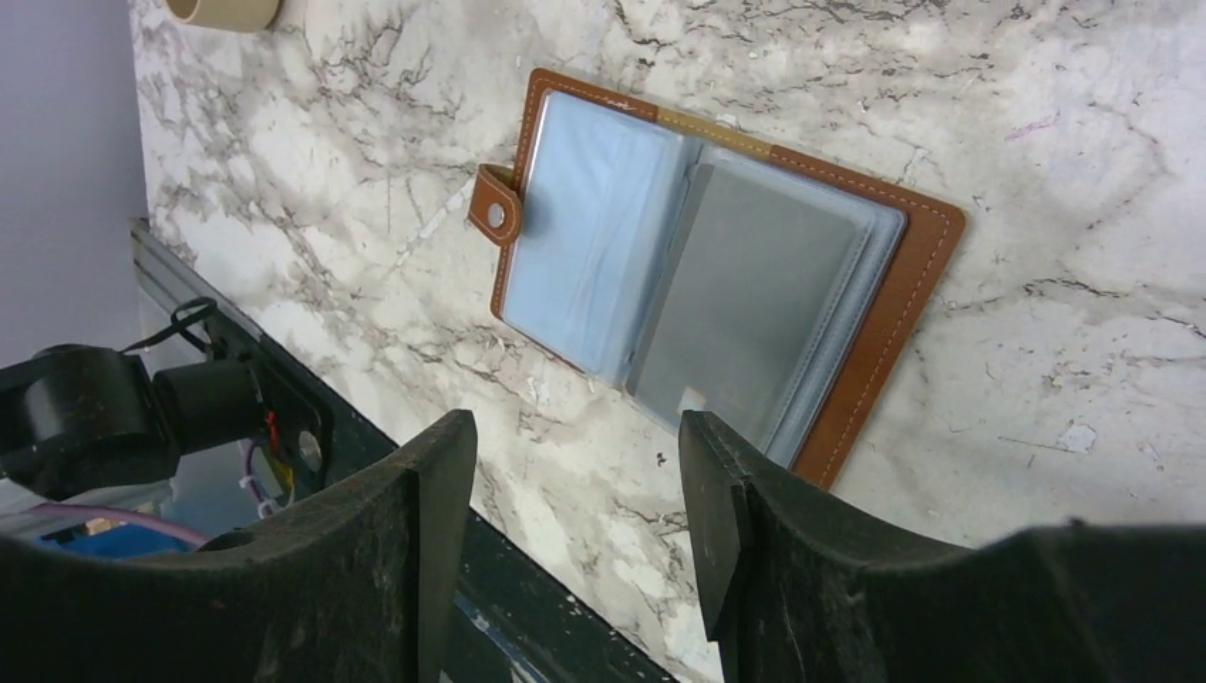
Say the depth of the card holder at (706, 249). (in inches) 7.7 inches
Does the card holder at (706, 249) fit in 2 inches of space side to side? Return a boolean. false
